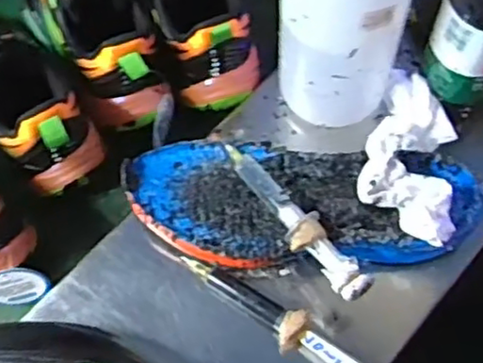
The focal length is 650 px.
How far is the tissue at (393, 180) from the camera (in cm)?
51.4
